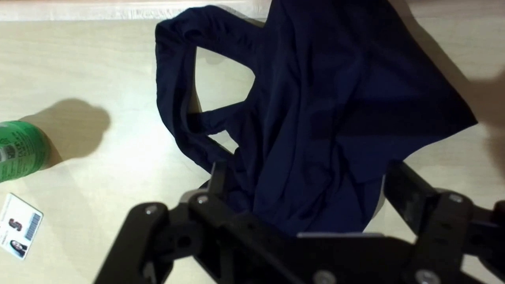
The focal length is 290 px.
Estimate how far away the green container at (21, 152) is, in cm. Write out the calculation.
True size ≈ 6.2 cm
Opposite edges: (26, 122), (26, 175)
Size in pixels = 175 - 122 = 53 px
Distance from the camera = focal length · true size / size in pixels = 290 · 6.2 / 53 = 33.9 cm
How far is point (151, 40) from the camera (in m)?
0.31
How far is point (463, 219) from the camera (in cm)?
9.6
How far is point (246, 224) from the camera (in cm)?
9.2
